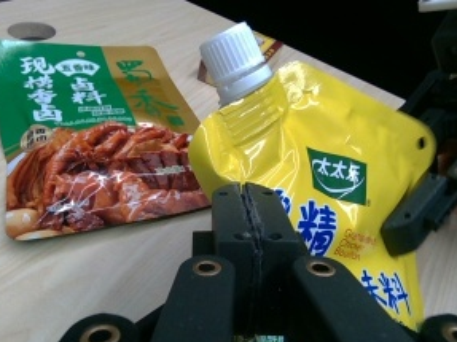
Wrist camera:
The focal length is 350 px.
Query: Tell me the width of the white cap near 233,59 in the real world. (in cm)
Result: That'd be about 2.1 cm.
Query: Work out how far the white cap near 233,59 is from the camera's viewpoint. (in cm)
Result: Estimated at 12.8 cm.
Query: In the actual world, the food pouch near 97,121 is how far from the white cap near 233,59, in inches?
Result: They're about 7.2 in apart.
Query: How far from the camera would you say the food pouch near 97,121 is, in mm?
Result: Depth: 279 mm.
